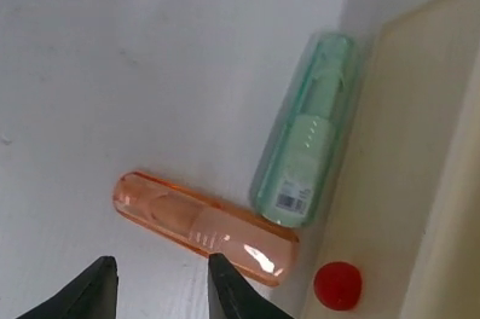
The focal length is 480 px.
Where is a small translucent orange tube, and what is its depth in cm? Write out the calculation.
Position in the image: (209, 225)
Edge pixels: (117, 182), (292, 264)
Span in pixels = √((292 − 117)² + (264 − 182)²) = 193 px
Actual span ≈ 8.5 cm
Distance = focal length × actual span / span in pixels = 480 × 8.5 / 193 = 21.1 cm
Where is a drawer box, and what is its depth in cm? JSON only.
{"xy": [449, 151], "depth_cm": 14.2}
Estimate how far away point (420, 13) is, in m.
0.179
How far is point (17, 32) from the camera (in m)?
0.201
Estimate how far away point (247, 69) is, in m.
0.209
